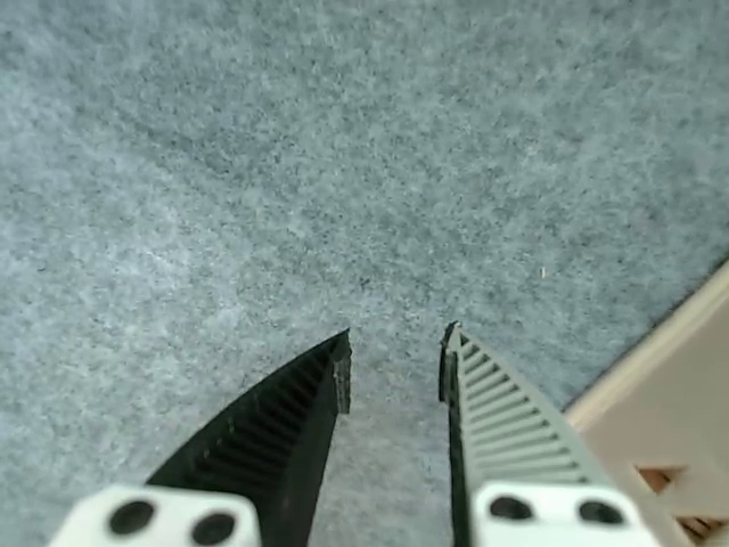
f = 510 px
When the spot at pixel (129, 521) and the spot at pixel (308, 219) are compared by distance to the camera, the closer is the spot at pixel (129, 521).
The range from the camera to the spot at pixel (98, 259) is 135 millimeters.
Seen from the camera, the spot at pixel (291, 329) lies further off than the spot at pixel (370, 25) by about 21 millimeters.
